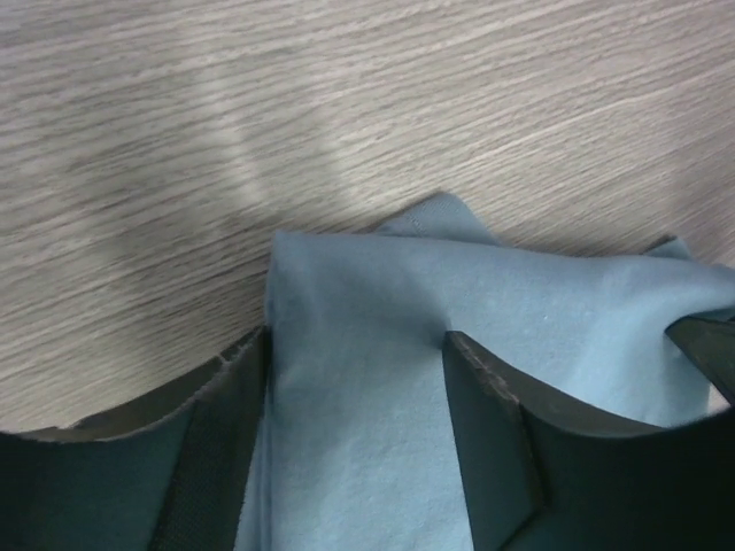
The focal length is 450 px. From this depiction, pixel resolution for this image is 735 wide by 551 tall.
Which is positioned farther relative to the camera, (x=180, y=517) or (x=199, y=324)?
(x=199, y=324)

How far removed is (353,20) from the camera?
14.0cm

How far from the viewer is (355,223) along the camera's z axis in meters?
0.16

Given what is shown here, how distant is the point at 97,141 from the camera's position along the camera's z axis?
118 mm

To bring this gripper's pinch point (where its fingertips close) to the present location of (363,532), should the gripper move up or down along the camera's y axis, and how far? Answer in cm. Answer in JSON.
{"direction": "down", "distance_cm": 7.8}

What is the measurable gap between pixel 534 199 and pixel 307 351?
0.12m

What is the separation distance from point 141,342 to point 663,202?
247mm

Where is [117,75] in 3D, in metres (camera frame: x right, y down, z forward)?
(-0.066, -0.053, 0.117)

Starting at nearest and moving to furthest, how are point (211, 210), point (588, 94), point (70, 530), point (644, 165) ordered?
point (70, 530) → point (211, 210) → point (588, 94) → point (644, 165)

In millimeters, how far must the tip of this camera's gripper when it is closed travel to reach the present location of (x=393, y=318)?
15

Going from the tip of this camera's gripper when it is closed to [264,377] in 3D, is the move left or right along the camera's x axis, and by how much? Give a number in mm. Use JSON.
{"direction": "left", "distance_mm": 27}

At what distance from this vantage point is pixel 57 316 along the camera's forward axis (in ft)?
0.41

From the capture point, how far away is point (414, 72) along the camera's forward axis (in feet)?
0.50

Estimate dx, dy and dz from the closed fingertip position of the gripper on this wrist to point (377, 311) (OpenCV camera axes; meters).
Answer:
(0.006, -0.007, 0.005)

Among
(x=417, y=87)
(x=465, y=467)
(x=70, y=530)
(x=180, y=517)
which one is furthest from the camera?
(x=417, y=87)

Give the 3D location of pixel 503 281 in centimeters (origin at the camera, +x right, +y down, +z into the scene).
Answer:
(5.3, 0.1, 17.7)

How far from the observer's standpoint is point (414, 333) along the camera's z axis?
0.16 metres

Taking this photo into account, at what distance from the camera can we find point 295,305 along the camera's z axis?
145mm

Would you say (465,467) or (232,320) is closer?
(465,467)

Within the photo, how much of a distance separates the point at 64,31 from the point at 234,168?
5.1 centimetres

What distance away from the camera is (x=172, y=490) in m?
0.07

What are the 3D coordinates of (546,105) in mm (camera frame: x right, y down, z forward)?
(72, -70, 182)

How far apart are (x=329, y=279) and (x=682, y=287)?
0.604ft

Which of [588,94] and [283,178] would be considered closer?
[283,178]

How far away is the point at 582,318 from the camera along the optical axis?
0.20 metres

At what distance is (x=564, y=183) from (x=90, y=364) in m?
0.19

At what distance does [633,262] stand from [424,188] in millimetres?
118
